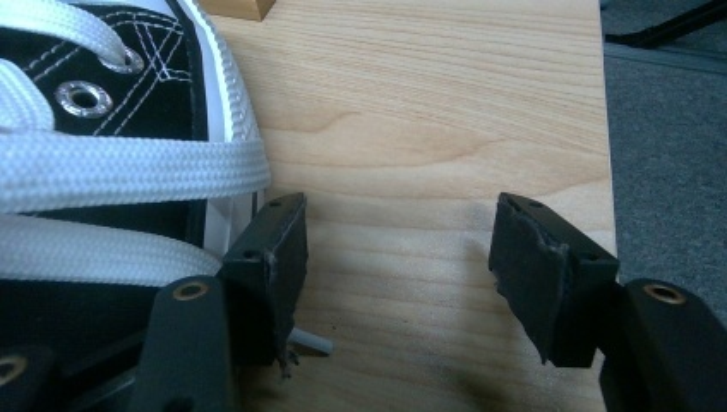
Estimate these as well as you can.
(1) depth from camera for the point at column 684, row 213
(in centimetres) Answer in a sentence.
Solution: The point at column 684, row 213 lies at roughly 75.1 cm from the camera.
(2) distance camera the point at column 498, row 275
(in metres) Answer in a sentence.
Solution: In this image, the depth of the point at column 498, row 275 is roughly 0.103 m.
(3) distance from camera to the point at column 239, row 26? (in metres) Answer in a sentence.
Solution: The point at column 239, row 26 sits 0.172 m from the camera.
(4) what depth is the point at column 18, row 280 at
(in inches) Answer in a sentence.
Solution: The z-distance from the camera to the point at column 18, row 280 is 2.3 in.
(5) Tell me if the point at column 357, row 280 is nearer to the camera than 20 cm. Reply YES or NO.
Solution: YES
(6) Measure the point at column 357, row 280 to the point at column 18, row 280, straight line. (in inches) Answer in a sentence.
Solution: The point at column 357, row 280 and the point at column 18, row 280 are 2.9 in apart.
